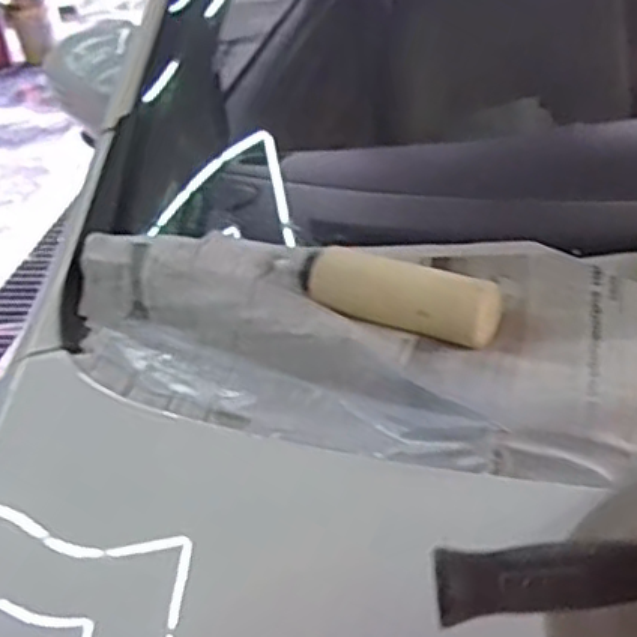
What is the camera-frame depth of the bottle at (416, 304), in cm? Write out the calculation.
Edges: (308, 271), (500, 320)
Real size across the line of sight ≈ 15.7 cm
Apparent size = √((500 − 308)² + (320 − 271)²) = 198 px
Focal length ≈ 860 px
Distance from the camera = focal length × real size / apparent size = 860 × 15.7 / 198 = 68.2 cm
